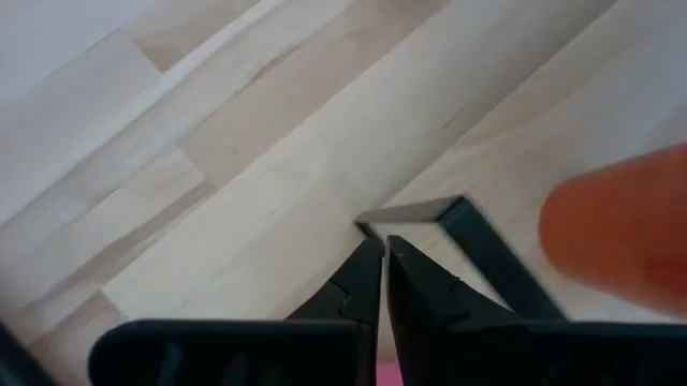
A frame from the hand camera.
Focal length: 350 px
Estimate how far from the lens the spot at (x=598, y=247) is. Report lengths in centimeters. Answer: 18.7 cm
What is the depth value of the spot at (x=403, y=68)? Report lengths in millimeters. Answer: 280 mm
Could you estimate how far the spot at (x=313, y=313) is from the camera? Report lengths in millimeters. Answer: 62 mm
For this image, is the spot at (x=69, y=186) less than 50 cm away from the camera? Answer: Yep
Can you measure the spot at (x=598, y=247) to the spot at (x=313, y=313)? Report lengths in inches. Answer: 7.5 in
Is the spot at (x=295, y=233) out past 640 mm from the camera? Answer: Nope
